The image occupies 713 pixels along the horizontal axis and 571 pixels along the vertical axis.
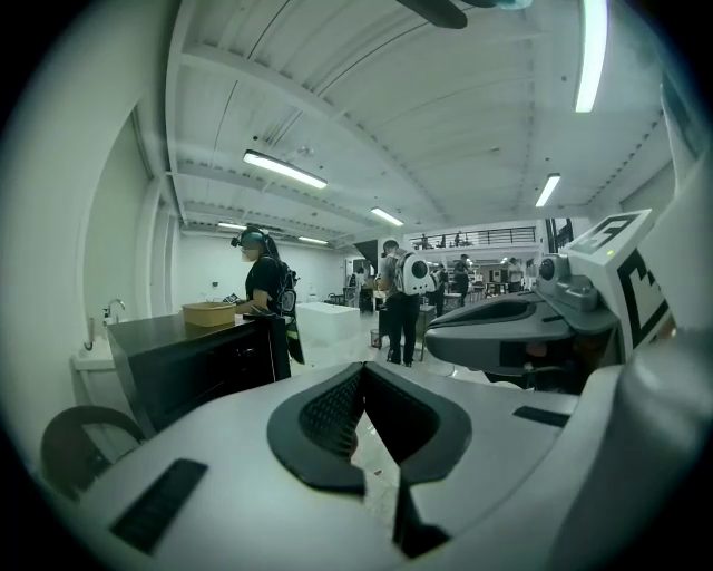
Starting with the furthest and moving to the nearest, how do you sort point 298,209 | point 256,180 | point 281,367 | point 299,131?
1. point 298,209
2. point 256,180
3. point 299,131
4. point 281,367

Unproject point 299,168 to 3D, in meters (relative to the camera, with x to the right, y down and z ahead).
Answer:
(-0.736, -1.408, 1.765)

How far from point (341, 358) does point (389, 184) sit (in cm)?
288.5

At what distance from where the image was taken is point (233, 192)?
8.103 ft

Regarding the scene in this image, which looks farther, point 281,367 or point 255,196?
point 255,196

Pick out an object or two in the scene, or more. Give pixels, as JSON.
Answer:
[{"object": "white beamed ceiling", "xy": [446, 134]}, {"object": "black counter", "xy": [188, 358]}]

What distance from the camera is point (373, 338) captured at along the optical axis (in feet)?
9.02

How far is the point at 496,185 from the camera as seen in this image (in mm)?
2247

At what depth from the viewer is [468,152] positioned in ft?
5.42

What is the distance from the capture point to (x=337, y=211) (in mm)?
3555

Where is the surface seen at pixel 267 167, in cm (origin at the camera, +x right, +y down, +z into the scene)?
(-106.4, -135.5, 159.6)

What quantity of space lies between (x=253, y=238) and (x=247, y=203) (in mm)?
2835

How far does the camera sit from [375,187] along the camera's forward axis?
274.3cm

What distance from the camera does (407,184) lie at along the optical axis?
2.32 meters

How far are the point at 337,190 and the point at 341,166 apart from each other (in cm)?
68.6

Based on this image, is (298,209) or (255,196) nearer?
(255,196)

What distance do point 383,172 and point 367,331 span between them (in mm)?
2980

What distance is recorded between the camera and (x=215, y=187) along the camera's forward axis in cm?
218.9
